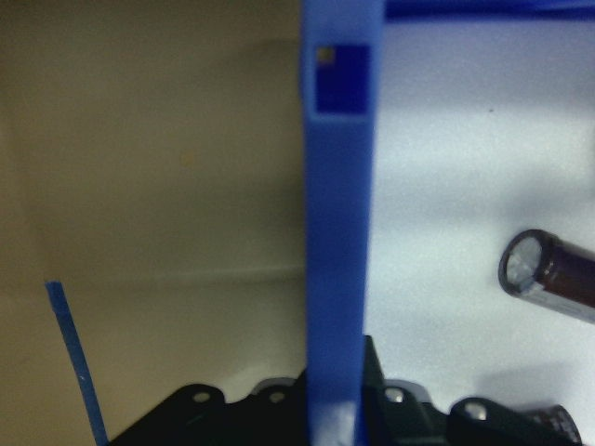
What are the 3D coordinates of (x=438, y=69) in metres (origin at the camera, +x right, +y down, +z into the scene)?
(0.069, -0.078, 0.218)

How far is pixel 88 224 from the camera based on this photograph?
0.804ft

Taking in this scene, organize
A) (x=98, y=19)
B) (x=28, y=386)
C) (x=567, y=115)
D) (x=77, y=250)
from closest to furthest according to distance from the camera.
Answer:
(x=98, y=19)
(x=567, y=115)
(x=77, y=250)
(x=28, y=386)

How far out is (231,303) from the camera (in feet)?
0.882

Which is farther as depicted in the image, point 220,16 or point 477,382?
point 477,382

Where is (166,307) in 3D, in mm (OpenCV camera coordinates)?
(-84, 52, 268)

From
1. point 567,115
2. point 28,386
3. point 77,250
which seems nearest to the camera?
point 567,115

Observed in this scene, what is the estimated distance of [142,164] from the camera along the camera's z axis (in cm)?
23.4

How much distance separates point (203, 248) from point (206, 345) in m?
0.070

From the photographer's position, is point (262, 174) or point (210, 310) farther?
point (210, 310)

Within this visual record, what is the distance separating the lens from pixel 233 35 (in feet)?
0.693

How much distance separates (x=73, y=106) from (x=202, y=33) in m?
0.077

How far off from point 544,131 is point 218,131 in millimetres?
174

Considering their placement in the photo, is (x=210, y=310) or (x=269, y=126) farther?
(x=210, y=310)

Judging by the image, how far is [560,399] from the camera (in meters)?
0.299

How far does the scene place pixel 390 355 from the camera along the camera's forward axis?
27.8cm

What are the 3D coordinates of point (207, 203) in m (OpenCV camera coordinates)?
(-0.053, -0.011, 0.243)

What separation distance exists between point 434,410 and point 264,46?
0.179 m

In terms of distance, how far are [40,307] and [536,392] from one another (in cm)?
33.1

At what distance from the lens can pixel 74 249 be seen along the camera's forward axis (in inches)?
9.87

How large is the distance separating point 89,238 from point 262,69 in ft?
0.452

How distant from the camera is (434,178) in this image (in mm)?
238

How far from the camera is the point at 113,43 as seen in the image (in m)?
0.211
